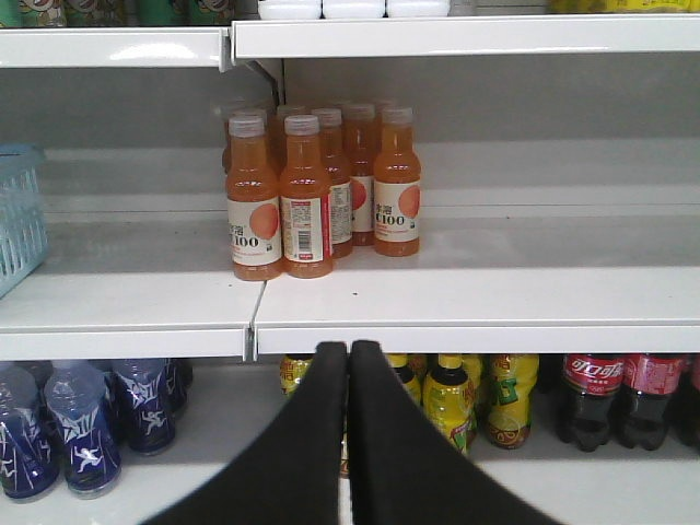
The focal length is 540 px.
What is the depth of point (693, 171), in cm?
86.0
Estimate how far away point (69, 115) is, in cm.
83.6
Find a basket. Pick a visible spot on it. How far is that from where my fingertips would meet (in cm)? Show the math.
Where the fingertips would meet: pixel (348, 381), depth ~ 12.0 cm
Basket: pixel (23, 229), depth ~ 67.2 cm
Ahead = object depth - fingertip depth = 67.2 - 12.0 = 55.2 cm
Right of the fingertips ~ -39.8 cm
Down from the fingertips ~ -5.2 cm
Straight-line distance = sqrt(ahead**2 + right**2 + down**2) = sqrt(55.2**2 + (-39.8)**2 + (-5.2)**2) = 68.3 cm
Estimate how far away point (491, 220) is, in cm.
87.2
